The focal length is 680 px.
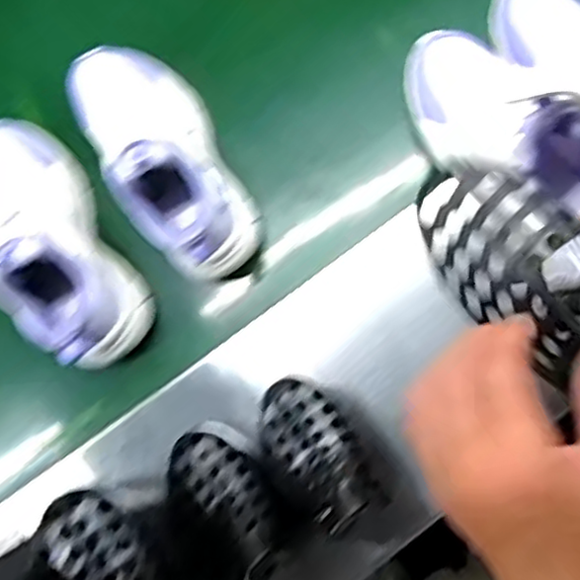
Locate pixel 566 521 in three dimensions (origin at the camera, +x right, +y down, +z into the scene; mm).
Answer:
(123, 102, 300)

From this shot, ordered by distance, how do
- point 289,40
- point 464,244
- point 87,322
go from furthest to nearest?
point 289,40 > point 87,322 > point 464,244

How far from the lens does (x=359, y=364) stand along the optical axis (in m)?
0.657

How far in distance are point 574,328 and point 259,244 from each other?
0.395 m

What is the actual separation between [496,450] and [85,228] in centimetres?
46.2

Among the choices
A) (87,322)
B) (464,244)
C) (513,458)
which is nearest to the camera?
(513,458)

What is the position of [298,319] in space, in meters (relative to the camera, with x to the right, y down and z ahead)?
(0.012, 0.026, 0.665)

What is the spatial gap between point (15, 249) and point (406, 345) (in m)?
0.338

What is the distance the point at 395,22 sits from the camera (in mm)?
682

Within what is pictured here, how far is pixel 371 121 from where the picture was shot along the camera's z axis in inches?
26.79

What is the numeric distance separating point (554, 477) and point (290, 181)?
0.445 meters

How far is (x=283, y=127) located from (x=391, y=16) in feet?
0.544

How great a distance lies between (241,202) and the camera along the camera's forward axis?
0.674 m

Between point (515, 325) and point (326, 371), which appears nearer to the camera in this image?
point (515, 325)

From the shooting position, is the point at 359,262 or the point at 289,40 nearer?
the point at 359,262

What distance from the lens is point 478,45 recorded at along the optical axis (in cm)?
58.9

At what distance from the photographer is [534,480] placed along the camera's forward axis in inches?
12.05

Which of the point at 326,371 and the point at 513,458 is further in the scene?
the point at 326,371

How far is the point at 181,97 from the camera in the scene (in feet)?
2.207

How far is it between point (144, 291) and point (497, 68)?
1.285 feet

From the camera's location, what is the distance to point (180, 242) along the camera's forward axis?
63.0cm

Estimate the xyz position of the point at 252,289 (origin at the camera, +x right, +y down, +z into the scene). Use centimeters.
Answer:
(-3.6, -0.4, 76.8)

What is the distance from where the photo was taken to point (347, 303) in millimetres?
651
